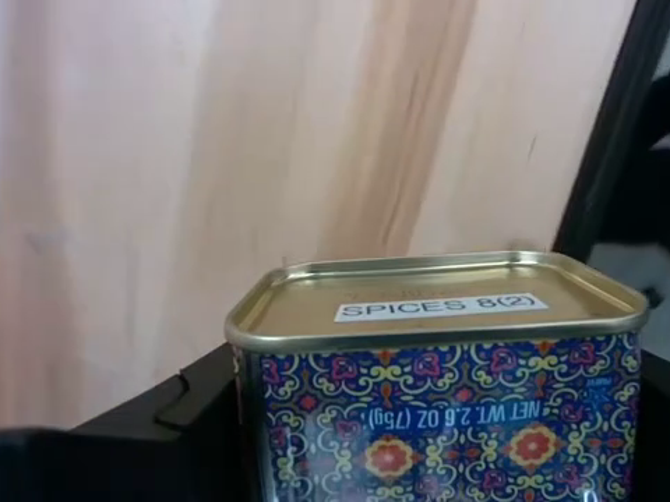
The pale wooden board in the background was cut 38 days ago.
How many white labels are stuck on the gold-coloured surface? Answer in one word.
One
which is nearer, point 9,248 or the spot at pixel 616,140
point 9,248
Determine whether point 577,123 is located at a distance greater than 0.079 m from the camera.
yep
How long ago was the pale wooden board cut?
38 days ago
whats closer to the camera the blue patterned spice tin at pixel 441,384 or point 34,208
blue patterned spice tin at pixel 441,384
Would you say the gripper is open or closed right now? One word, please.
Open
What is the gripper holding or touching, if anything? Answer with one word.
Tin
